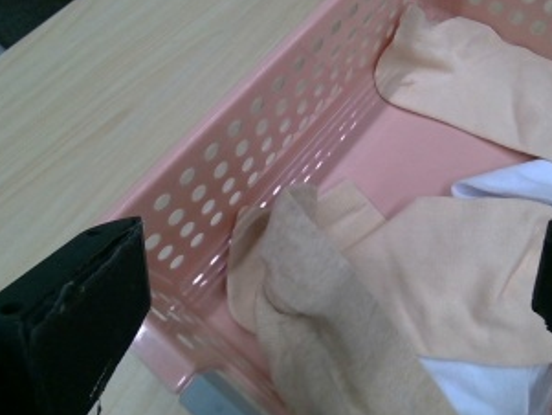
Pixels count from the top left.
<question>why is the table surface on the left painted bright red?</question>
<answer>it isn't red, the table has a light wood look.</answer>
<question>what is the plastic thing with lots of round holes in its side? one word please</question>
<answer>basket</answer>
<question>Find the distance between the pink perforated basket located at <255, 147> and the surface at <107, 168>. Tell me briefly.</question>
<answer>About 111 mm.</answer>
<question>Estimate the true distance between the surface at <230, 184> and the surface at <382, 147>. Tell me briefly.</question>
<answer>I'd say 100 mm.</answer>
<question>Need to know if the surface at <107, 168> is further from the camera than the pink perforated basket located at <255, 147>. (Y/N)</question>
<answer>Y</answer>
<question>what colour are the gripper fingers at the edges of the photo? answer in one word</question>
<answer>black</answer>
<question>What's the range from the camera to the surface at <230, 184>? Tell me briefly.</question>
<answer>208 mm.</answer>
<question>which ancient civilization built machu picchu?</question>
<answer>the inca</answer>
